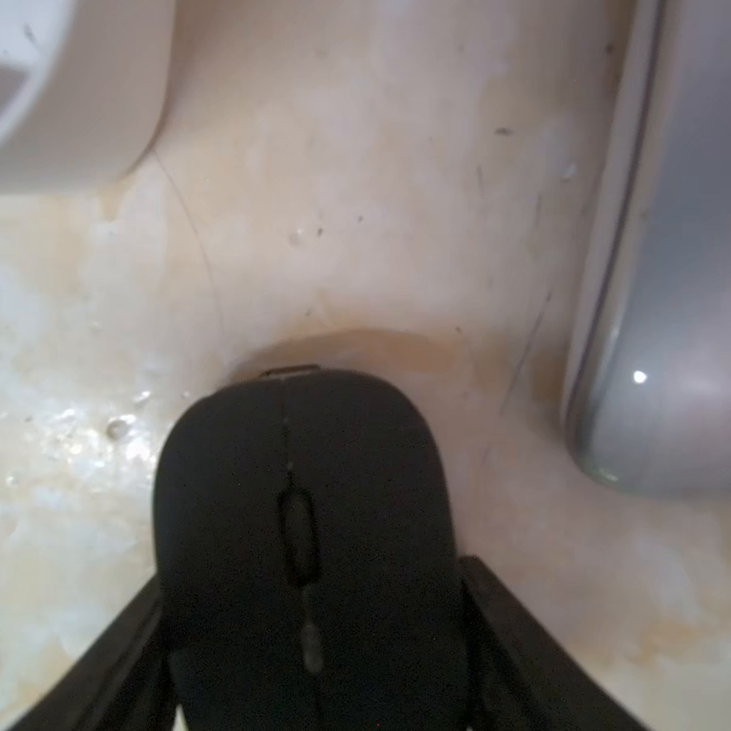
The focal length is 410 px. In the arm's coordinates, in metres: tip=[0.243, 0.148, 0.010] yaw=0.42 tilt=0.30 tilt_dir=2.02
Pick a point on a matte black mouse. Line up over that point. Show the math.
Matte black mouse: pixel (305, 526)
Where the gripper would land: (314, 594)
Offset right in the picture ~ -0.002 m
Offset up in the picture ~ 0.026 m
Picture right, in the arm's axes = (cos(yaw), sin(yaw)) = (cos(0.42), sin(0.42)) = (0.913, 0.408)
Picture up, in the arm's axes = (-sin(yaw), cos(yaw)) = (-0.408, 0.913)
Move = offset right * picture right + offset up * picture up = -0.002 * (0.913, 0.408) + 0.026 * (-0.408, 0.913) = (-0.012, 0.023) m
New position = tip + move = (0.243, 0.148) + (-0.012, 0.023) = (0.231, 0.171) m
Distance to move = sqrt((-0.012)**2 + 0.023**2) = 0.026 m
Lined up already (within 0.02 m)? 0.026 >= 0.02, so no
